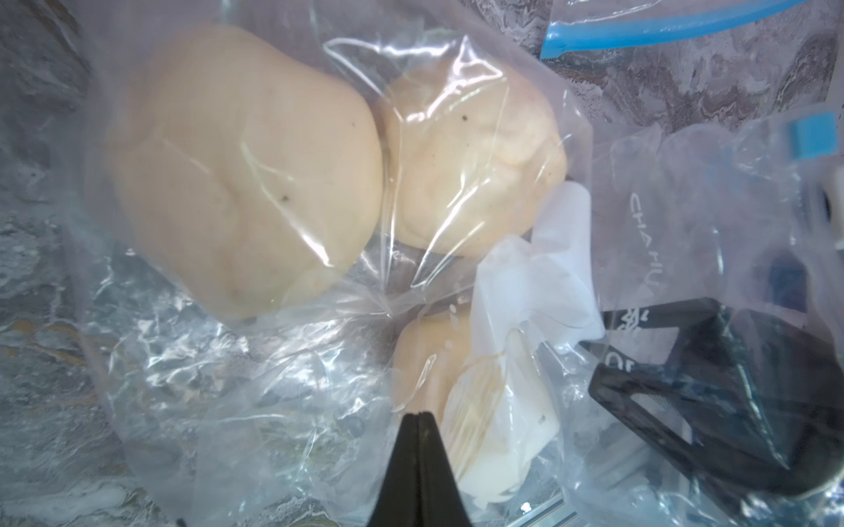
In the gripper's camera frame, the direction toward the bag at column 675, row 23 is up.
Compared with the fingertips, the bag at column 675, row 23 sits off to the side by 140 millimetres right.
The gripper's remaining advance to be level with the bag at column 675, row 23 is 135 millimetres.
